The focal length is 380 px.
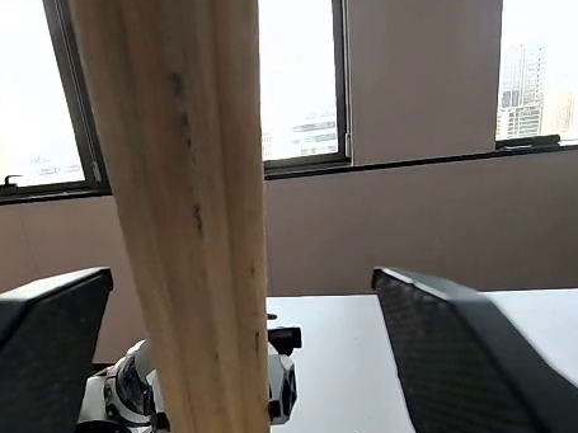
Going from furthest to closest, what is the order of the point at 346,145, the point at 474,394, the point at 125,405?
the point at 346,145, the point at 125,405, the point at 474,394

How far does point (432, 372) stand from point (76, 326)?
0.247 feet

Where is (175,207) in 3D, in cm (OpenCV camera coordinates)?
(-2.6, -0.2, 8.6)

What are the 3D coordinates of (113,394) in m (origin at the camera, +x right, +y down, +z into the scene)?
(-0.168, 0.171, 0.342)

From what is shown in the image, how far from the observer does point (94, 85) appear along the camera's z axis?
0.248 ft

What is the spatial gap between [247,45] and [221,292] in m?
0.056

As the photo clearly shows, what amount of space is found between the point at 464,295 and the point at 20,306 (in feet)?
0.273

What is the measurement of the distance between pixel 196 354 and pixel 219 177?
5.2 cm

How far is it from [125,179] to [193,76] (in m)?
0.026

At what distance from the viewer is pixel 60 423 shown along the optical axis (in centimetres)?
6.9

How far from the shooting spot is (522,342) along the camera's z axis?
0.064 m

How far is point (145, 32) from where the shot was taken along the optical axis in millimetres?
71

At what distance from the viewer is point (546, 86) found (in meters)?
1.434

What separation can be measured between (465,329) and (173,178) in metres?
0.064

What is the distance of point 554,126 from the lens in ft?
4.772

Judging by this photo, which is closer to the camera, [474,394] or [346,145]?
[474,394]

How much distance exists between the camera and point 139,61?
73mm

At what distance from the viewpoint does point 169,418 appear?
0.378 ft

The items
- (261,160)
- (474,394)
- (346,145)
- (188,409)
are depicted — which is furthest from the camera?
(346,145)

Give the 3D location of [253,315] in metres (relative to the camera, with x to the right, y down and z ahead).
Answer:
(-0.010, 0.027, 0.101)

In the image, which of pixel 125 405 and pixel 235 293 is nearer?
pixel 235 293

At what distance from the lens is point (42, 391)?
65mm

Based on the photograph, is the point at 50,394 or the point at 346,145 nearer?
the point at 50,394
